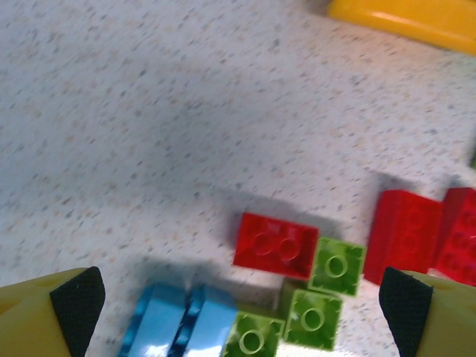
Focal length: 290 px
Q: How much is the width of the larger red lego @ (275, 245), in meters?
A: 0.03m.
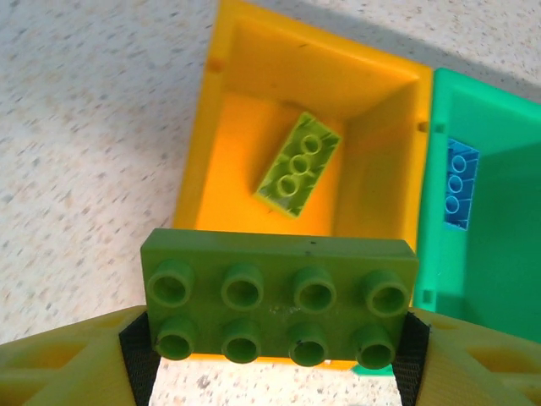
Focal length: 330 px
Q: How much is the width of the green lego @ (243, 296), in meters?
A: 0.03m.
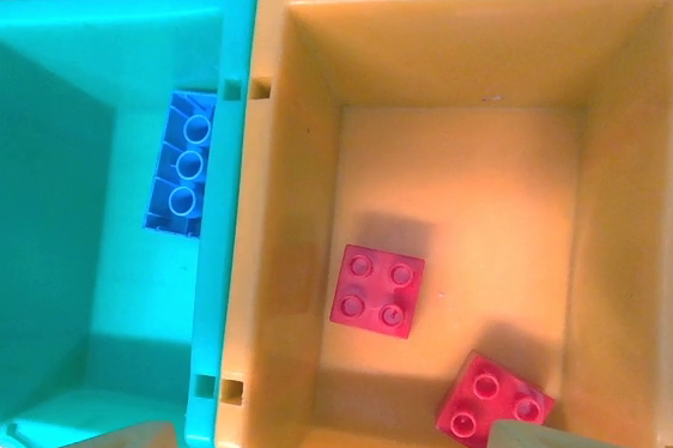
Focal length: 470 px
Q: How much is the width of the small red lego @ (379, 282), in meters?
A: 0.03m.
